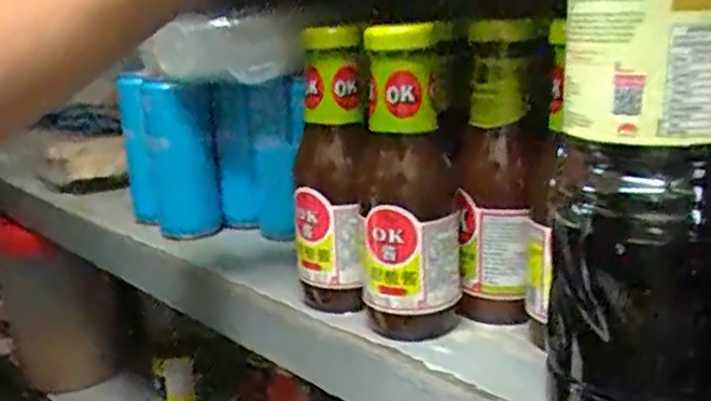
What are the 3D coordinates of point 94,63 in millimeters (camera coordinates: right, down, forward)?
(-168, -88, 454)

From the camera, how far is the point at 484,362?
1.320 feet

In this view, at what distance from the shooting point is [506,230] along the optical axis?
0.42 m

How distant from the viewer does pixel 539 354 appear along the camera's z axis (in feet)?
1.33

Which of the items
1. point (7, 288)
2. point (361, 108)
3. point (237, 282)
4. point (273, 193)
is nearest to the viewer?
point (361, 108)

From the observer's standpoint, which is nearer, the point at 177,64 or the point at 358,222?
the point at 358,222

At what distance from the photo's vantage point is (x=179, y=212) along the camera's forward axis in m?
0.62

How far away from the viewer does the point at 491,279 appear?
0.45 metres

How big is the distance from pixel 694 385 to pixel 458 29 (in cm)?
22.4

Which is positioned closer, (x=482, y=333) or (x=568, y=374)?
(x=568, y=374)

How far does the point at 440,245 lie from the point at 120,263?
1.204 ft

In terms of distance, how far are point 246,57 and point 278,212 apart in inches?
5.44

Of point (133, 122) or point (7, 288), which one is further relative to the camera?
point (7, 288)

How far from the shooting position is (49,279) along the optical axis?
0.94 meters

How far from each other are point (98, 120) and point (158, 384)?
0.34 metres

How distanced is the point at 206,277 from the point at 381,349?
201 millimetres

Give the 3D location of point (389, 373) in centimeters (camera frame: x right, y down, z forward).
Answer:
(2.0, 10.1, 41.3)

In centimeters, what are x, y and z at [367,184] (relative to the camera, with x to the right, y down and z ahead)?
(0.7, -0.9, 42.3)

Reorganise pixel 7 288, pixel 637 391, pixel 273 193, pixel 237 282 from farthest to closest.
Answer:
pixel 7 288 > pixel 273 193 > pixel 237 282 > pixel 637 391

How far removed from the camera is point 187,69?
55.2 cm

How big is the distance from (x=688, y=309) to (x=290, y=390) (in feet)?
1.66

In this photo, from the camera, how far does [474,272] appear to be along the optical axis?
44.3 centimetres

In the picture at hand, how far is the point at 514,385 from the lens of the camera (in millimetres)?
374
